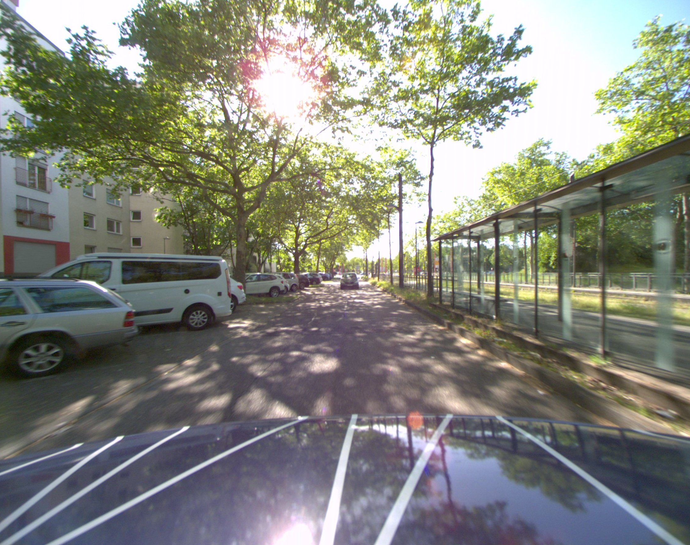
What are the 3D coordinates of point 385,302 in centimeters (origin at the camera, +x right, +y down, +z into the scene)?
(217, 161, 1474)

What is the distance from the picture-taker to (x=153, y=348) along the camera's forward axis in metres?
6.52

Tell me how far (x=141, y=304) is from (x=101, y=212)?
26515 millimetres

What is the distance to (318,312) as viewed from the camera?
1202cm

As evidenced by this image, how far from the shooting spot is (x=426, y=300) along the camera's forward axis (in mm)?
12143

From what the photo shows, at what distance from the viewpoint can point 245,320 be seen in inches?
400

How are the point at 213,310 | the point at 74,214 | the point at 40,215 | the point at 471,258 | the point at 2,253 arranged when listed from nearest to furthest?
the point at 471,258 < the point at 213,310 < the point at 2,253 < the point at 40,215 < the point at 74,214

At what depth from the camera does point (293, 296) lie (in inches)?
773

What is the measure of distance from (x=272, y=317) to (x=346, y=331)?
3.99 meters

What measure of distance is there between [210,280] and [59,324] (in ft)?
11.5

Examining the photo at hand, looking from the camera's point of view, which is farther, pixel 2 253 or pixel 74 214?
pixel 74 214

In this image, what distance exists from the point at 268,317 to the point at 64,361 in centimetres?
654

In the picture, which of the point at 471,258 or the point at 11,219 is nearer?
the point at 471,258

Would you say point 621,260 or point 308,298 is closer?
point 308,298

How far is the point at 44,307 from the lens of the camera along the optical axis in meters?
4.45

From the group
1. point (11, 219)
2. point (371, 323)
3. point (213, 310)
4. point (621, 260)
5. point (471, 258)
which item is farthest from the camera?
point (621, 260)

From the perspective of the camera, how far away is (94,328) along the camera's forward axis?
4762 millimetres

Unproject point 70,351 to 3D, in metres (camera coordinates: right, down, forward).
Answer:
(-4.47, 1.30, 4.76)

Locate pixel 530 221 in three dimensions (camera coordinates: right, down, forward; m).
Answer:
(3.96, -1.07, 5.83)

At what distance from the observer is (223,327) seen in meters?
8.85

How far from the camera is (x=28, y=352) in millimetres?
4279

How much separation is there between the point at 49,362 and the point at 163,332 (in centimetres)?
383

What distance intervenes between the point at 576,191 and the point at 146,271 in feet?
29.1
